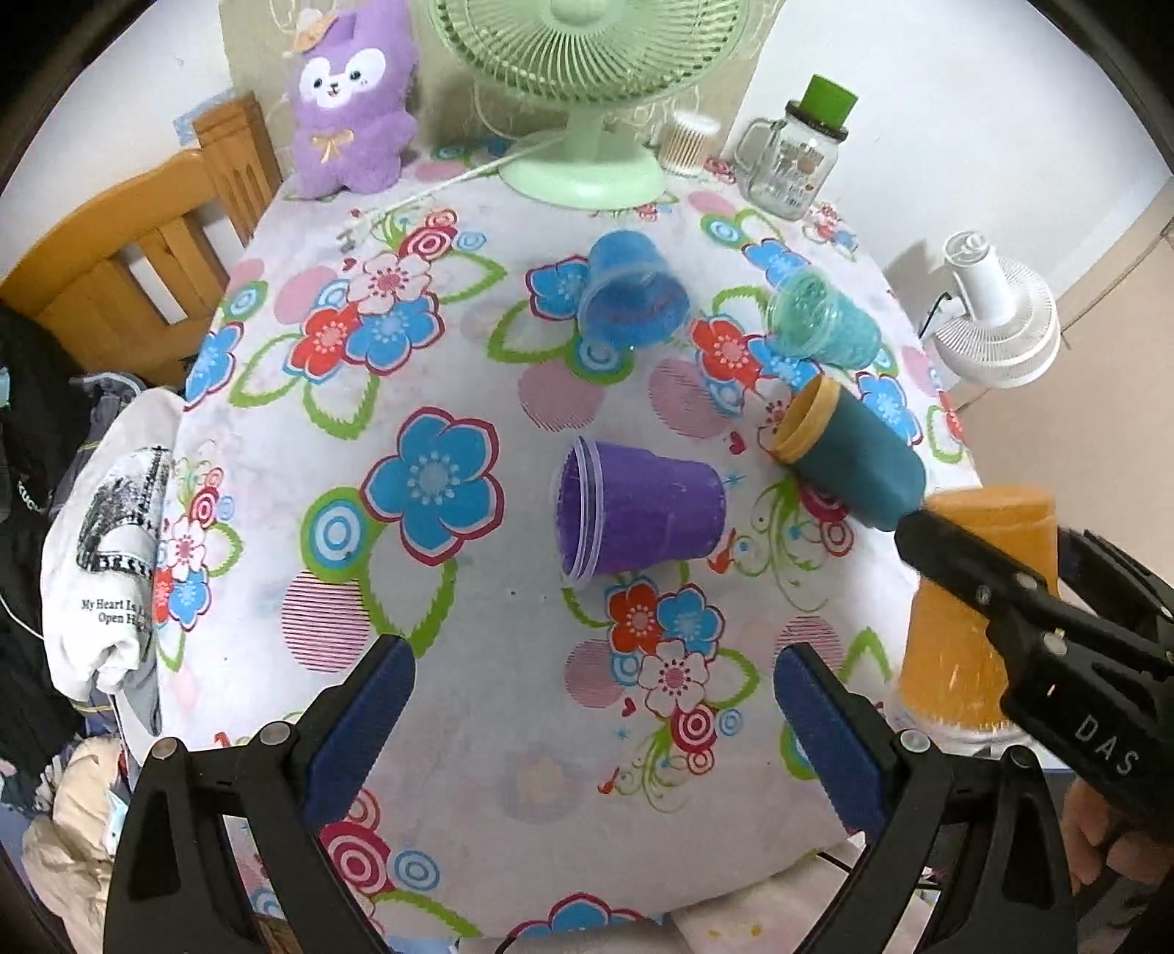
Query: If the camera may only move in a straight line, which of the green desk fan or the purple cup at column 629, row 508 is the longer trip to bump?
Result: the green desk fan
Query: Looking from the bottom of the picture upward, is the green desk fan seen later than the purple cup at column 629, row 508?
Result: yes
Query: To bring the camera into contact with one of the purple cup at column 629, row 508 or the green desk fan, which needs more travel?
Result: the green desk fan
